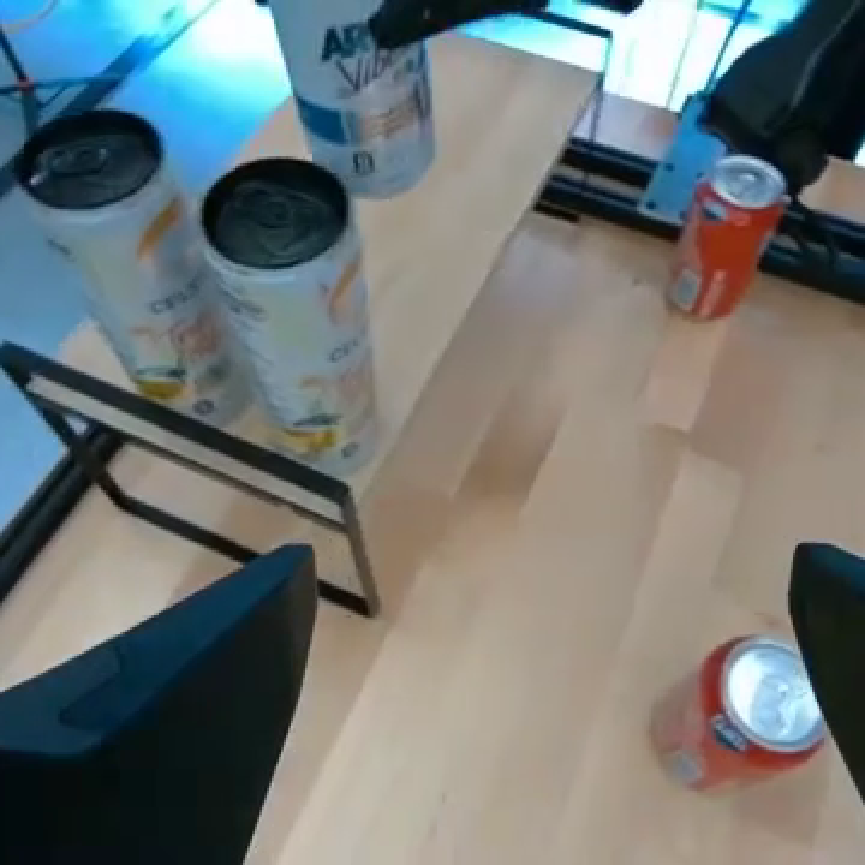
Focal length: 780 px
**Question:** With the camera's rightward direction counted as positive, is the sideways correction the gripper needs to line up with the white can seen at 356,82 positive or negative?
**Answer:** negative

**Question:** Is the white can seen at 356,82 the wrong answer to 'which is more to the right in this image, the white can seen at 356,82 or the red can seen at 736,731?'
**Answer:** yes

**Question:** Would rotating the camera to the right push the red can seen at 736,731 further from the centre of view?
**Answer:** no

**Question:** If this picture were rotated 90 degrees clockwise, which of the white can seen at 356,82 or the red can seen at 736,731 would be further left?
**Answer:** the red can

